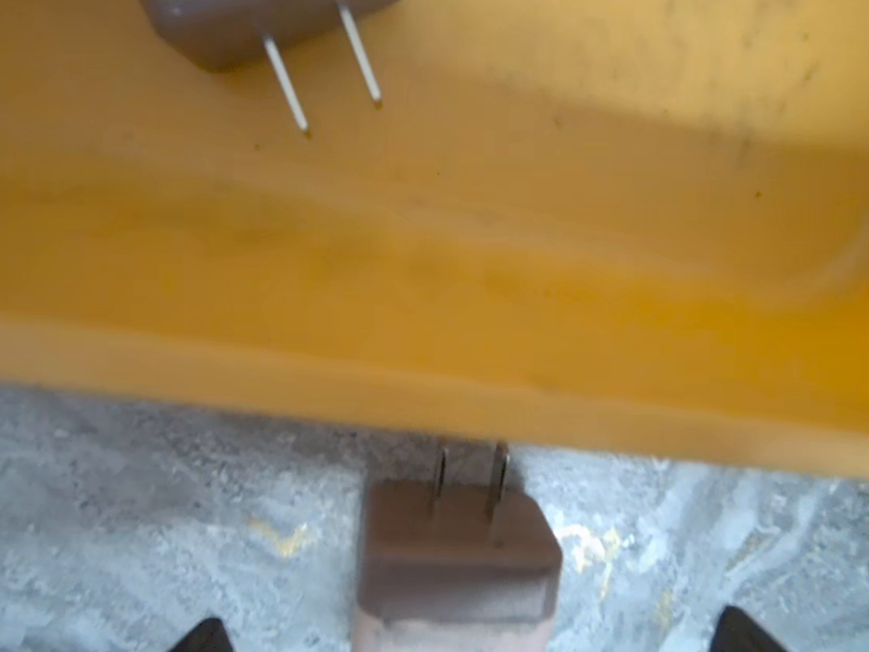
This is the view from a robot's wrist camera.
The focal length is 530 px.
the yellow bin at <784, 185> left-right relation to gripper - right
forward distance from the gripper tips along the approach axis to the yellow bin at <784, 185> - 57 mm
